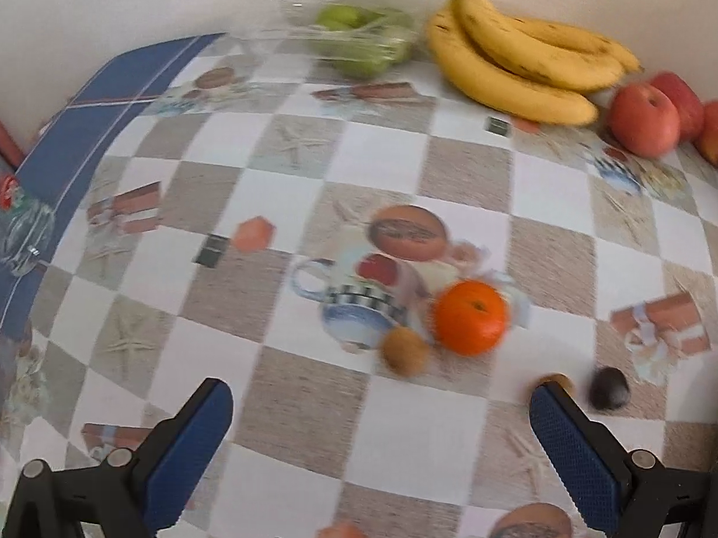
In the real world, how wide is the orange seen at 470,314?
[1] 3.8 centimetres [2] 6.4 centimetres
[1]
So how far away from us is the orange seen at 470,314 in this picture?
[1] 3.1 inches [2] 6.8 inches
[2]
